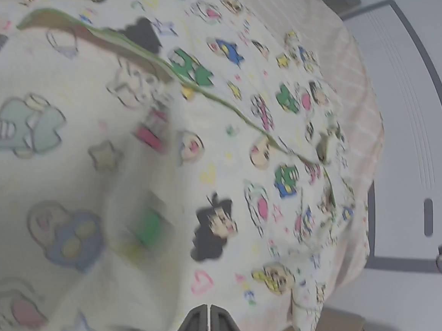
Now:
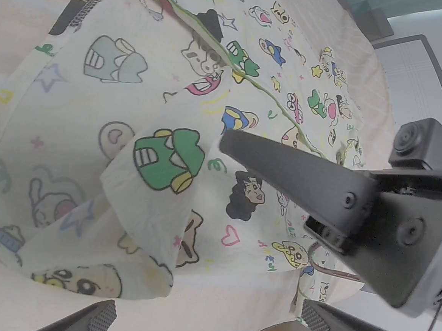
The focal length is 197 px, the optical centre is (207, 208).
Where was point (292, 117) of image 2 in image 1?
[260, 125]
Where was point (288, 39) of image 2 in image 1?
[245, 32]
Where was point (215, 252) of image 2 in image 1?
[185, 305]
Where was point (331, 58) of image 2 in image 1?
[298, 42]
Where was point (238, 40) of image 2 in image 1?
[181, 47]
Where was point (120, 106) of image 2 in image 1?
[43, 181]
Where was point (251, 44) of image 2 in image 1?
[198, 48]
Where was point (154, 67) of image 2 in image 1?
[74, 118]
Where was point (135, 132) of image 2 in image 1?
[66, 208]
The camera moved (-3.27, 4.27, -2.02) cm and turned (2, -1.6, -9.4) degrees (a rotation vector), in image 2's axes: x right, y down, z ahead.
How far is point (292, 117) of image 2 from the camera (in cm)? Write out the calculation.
Same point in image 1: (260, 125)
Lens distortion: too large to triangulate
Estimated depth ~ 23.6 cm
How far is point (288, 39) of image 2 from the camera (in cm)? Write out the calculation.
Same point in image 1: (245, 32)
Lens distortion: too large to triangulate
Estimated depth ~ 25.0 cm
